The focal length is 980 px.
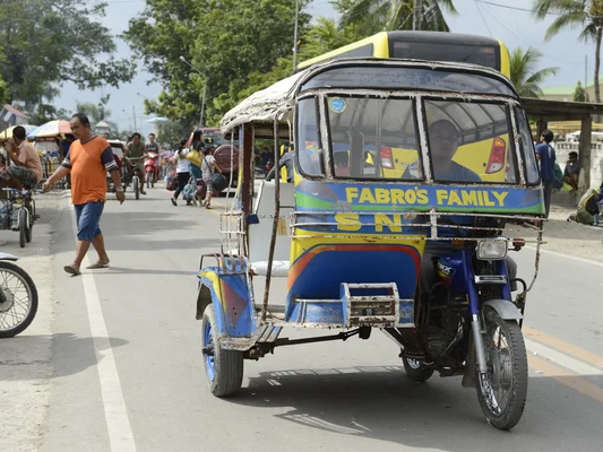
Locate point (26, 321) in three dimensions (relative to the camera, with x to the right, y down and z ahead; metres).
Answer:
(-2.48, 0.86, 8.86)

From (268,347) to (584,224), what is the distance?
17103mm

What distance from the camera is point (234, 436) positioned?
580cm

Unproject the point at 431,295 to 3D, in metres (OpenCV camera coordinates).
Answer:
(0.84, 0.45, 6.32)

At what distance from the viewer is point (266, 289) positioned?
19.8 feet

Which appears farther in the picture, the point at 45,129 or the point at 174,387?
the point at 45,129

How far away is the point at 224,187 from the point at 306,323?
2735 millimetres

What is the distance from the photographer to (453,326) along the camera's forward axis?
627cm

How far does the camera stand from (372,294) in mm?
5967

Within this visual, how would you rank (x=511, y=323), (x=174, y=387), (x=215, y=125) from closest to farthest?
1. (x=511, y=323)
2. (x=174, y=387)
3. (x=215, y=125)

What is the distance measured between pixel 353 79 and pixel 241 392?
2325 mm

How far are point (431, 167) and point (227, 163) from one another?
3171 millimetres

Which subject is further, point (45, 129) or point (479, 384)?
point (45, 129)

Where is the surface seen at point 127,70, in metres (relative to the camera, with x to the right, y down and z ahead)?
(-13.07, -11.67, 73.81)

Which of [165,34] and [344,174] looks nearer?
[344,174]

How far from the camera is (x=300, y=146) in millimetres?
5996

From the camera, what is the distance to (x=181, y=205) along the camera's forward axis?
26.0 m

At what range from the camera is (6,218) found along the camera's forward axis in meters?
16.3

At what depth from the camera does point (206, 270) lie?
704cm

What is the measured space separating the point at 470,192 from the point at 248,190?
2.42 metres

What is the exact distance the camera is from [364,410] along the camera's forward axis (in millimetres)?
6401

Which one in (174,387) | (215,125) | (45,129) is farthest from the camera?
(215,125)

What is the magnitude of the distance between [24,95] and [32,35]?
165 inches
